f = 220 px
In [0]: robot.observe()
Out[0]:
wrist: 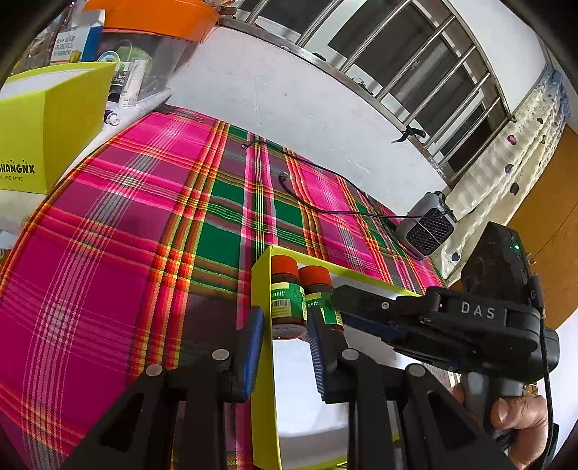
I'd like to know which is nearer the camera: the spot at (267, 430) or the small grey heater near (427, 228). the spot at (267, 430)
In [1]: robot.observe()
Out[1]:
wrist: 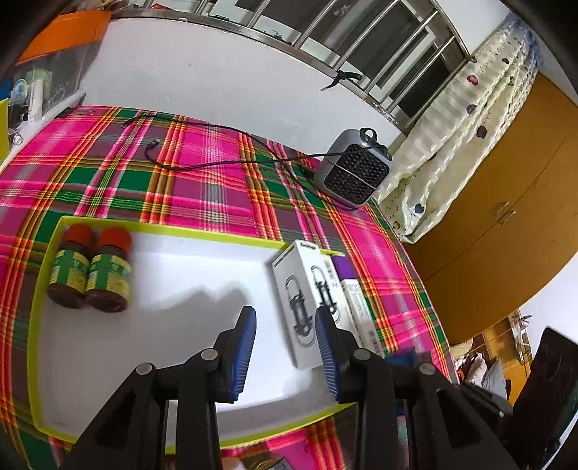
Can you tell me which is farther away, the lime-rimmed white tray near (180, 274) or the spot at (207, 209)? the spot at (207, 209)
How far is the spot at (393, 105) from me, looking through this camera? around 60.1 centimeters
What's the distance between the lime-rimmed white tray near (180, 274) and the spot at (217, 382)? around 12.1 centimeters
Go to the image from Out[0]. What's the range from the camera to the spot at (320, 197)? around 35.0 centimeters
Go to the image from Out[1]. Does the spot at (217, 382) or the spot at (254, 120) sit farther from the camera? the spot at (254, 120)
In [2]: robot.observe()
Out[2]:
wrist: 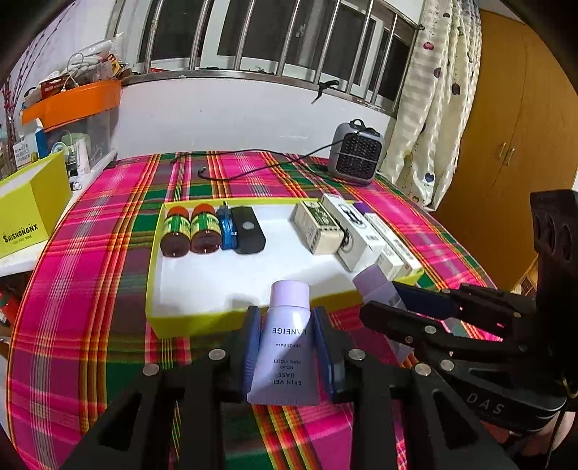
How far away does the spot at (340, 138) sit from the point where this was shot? around 42.0 centimeters
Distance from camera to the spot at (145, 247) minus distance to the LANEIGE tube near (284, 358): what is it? around 11.6 centimeters
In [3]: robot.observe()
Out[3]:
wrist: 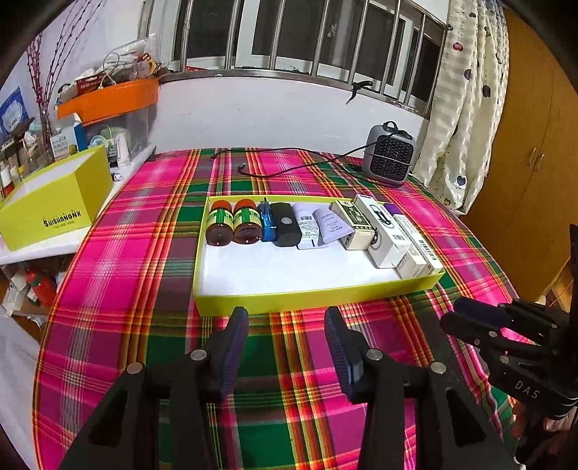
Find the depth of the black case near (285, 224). around 25.5 centimeters
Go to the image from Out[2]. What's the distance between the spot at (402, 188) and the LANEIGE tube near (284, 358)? around 101.4 centimeters
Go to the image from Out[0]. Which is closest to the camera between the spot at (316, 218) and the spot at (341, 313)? the spot at (341, 313)
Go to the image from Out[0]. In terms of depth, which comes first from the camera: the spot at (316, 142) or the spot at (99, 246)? the spot at (99, 246)
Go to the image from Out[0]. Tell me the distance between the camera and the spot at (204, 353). around 12.2 centimeters
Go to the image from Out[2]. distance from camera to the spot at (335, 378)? around 7.1 centimeters
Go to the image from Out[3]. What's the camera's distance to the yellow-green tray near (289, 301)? around 18.9 centimeters
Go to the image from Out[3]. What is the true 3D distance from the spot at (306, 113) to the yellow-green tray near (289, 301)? around 68.4 centimeters
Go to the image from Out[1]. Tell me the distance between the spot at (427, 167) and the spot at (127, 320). around 93.2 centimeters
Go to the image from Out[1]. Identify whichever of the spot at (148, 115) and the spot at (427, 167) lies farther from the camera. the spot at (427, 167)
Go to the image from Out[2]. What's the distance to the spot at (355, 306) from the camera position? around 21.1 centimeters
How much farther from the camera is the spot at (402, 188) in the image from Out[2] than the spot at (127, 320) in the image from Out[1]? 76.6 centimeters
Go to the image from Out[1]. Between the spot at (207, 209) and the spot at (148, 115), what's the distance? around 26.7 centimeters
